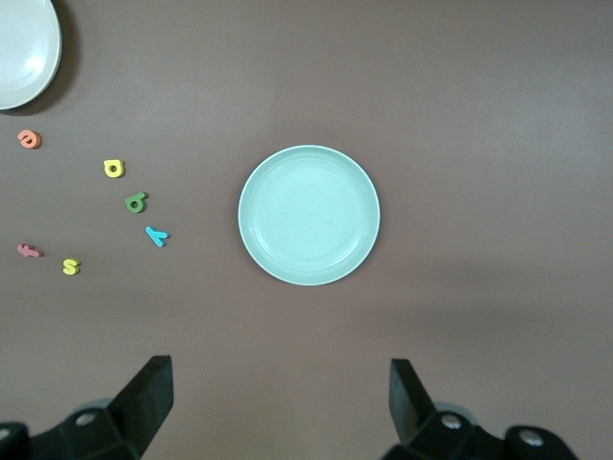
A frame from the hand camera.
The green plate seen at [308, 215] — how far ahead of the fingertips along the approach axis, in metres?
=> 0.382
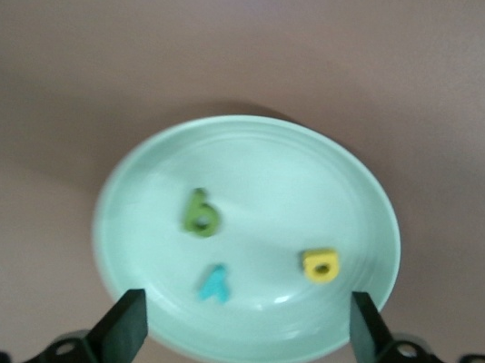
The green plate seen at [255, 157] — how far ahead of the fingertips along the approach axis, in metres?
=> 0.067
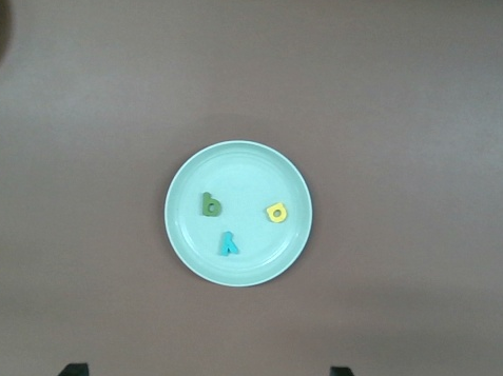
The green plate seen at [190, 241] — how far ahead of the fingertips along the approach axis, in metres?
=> 0.409
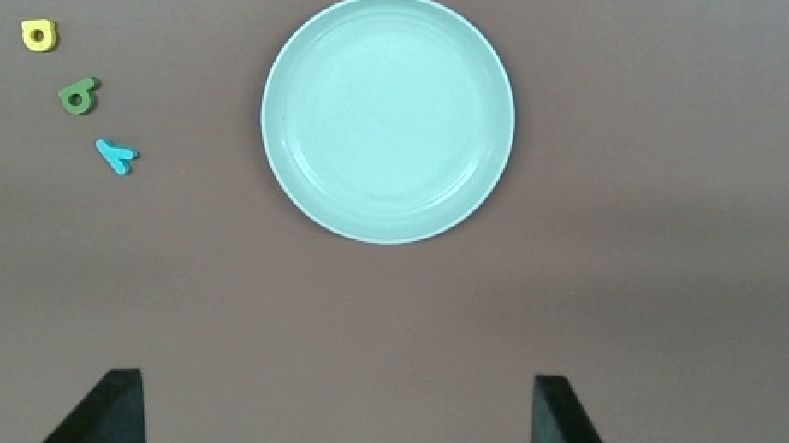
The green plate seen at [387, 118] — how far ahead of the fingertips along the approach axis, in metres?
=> 0.382
